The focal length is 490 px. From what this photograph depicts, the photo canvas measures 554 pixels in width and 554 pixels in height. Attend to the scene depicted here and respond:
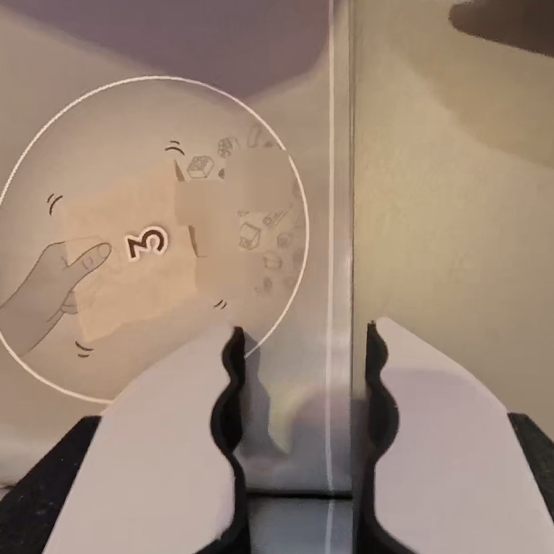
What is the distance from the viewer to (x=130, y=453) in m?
0.08

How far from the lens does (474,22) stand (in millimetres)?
164

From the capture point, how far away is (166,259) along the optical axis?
0.17 metres

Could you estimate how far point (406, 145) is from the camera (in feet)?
0.54

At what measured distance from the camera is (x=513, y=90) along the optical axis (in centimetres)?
15.9

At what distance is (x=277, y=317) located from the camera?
163mm

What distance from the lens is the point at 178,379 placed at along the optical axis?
0.10m
